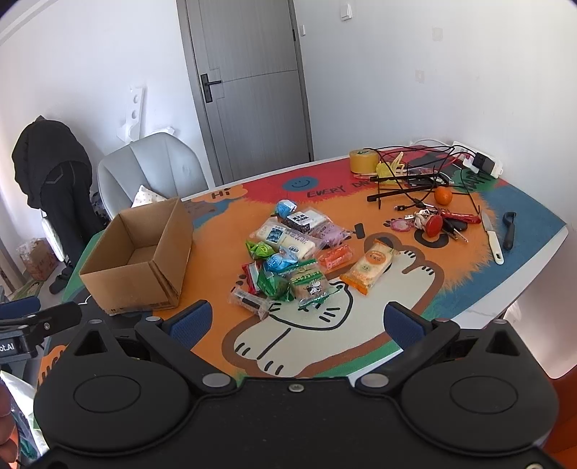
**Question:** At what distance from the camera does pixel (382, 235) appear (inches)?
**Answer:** 19.0 in.

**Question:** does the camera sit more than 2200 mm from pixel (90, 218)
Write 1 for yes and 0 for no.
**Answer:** 0

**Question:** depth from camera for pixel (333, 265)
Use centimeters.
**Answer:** 42.6 cm.

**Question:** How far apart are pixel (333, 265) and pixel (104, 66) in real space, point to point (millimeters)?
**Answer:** 2241 mm.

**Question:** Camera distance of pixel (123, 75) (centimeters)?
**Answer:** 145.7 cm.

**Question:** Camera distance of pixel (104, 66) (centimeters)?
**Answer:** 134.3 cm.

